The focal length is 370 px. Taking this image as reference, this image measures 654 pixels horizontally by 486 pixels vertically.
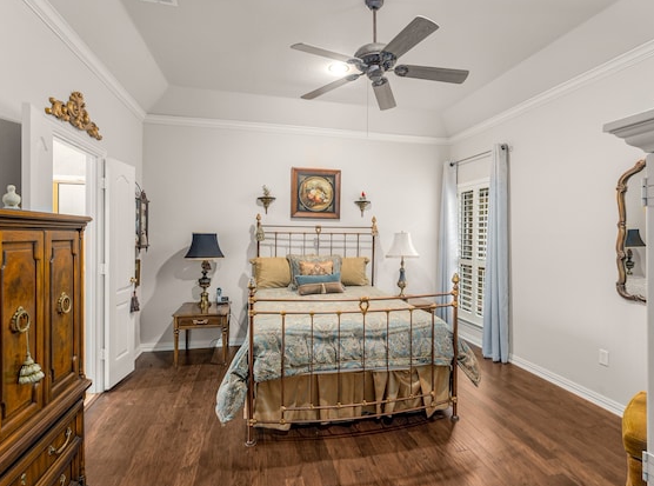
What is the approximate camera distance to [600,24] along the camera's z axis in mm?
2803

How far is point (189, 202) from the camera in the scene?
191 inches

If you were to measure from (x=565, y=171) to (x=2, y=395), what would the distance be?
166 inches

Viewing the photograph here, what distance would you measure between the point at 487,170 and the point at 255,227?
3.10 m

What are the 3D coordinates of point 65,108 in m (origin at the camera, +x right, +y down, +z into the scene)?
(-1.83, -0.94, 2.68)

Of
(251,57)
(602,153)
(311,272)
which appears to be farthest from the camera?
(311,272)

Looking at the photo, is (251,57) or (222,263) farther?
(222,263)

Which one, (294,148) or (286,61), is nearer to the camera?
(286,61)

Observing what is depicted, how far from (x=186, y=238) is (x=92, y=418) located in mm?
2316

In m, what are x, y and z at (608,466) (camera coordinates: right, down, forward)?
(1.75, 1.39, 2.28)

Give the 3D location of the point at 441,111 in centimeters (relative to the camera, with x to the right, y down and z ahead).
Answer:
(162, -186, 518)

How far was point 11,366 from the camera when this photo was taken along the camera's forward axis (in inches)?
55.6

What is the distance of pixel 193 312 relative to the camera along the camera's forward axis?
424 cm

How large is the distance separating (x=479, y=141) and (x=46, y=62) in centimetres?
450

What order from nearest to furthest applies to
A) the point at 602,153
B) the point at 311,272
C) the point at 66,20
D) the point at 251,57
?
the point at 66,20 < the point at 602,153 < the point at 251,57 < the point at 311,272

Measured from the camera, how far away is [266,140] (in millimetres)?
5030

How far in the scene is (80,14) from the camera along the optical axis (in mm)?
2648

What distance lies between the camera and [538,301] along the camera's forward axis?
384 cm

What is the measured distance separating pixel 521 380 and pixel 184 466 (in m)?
3.10

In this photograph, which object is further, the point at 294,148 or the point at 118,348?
the point at 294,148

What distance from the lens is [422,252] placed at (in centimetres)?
557

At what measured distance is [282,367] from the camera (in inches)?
106

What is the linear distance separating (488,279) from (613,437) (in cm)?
198
